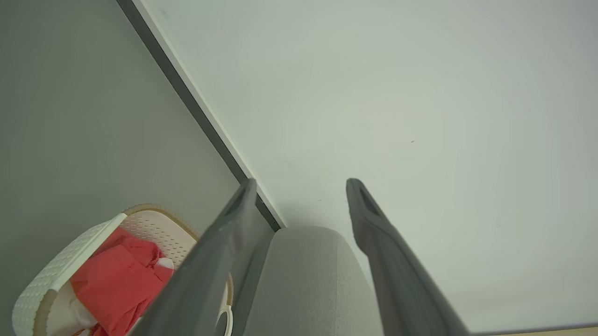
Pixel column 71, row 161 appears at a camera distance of 376 mm.
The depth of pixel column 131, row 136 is 488 mm.
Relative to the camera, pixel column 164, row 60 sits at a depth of 550 mm.
